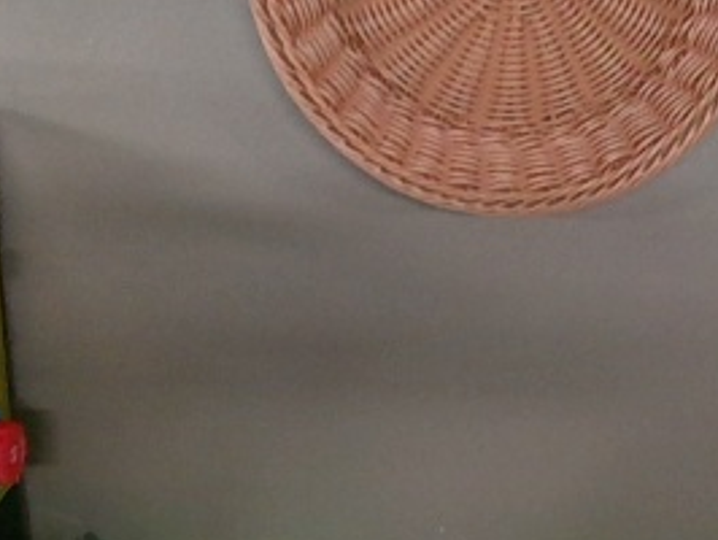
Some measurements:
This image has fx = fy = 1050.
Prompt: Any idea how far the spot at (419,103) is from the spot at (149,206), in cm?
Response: 18.7 cm

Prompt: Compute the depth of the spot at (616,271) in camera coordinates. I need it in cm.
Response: 67.0 cm

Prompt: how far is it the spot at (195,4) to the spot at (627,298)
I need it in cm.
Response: 32.6 cm

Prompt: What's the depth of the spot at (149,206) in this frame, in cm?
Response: 68.7 cm

